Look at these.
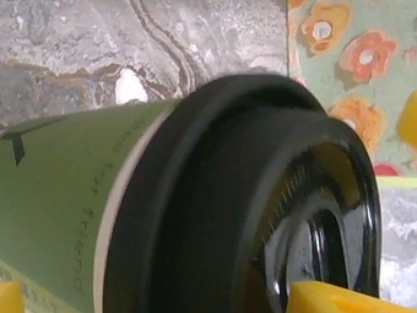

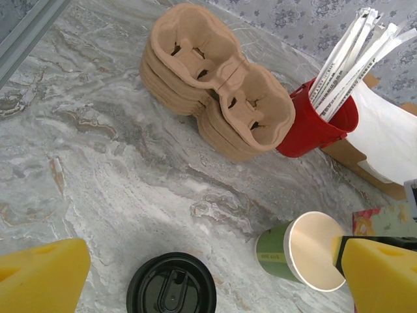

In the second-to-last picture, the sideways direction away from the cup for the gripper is right.
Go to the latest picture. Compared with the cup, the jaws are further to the left in the image.
